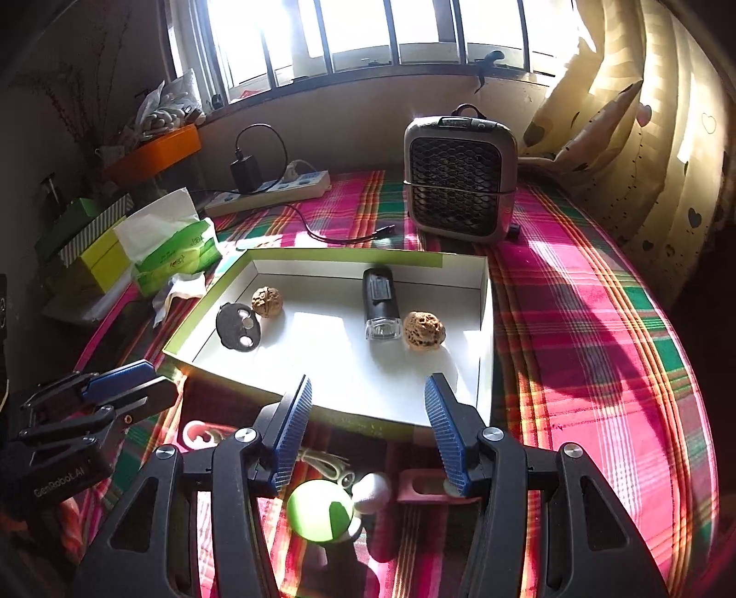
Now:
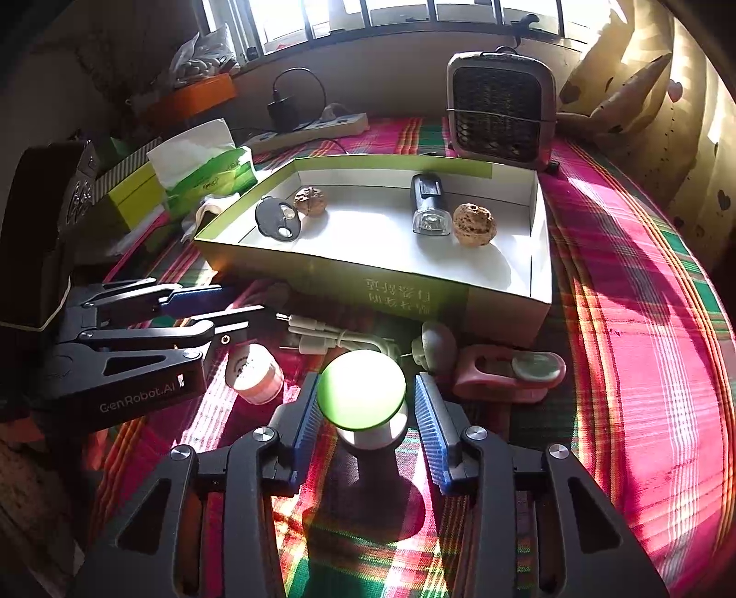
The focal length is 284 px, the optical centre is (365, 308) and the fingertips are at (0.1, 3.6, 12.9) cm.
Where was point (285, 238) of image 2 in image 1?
[246, 348]
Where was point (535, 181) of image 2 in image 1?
[485, 269]
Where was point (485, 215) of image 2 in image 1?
[433, 326]
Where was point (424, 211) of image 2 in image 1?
[376, 321]
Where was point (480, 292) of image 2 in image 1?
[423, 429]
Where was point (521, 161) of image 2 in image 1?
[478, 235]
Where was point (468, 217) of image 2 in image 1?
[417, 331]
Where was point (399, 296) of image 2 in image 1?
[354, 424]
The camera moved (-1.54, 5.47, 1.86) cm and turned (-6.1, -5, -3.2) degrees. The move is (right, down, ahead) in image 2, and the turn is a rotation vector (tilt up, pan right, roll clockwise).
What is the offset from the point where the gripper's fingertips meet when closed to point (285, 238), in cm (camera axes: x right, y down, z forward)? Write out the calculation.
In image 1: (246, 348)
Lens distortion: too large to triangulate
Depth by eye ≈ 20.8 cm
Right of the camera ≈ -6.2 cm
Down from the camera ≈ -5.4 cm
Offset = (right, down, depth) - fingertips = (-6.2, -5.4, 20.8) - (0.1, 3.6, 12.9) = (-6.3, -9.0, 7.9) cm
If I closed now, would that point be between the fingertips? no
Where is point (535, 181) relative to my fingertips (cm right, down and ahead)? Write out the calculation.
In image 1: (485, 269)
Lens distortion: too large to triangulate
Depth by eye ≈ 17.1 cm
Right of the camera ≈ 12.9 cm
Down from the camera ≈ -9.7 cm
Offset = (right, down, depth) - fingertips = (12.9, -9.7, 17.1) - (0.1, 3.6, 12.9) = (12.8, -13.3, 4.2) cm
If I closed now, would that point be between the fingertips? no
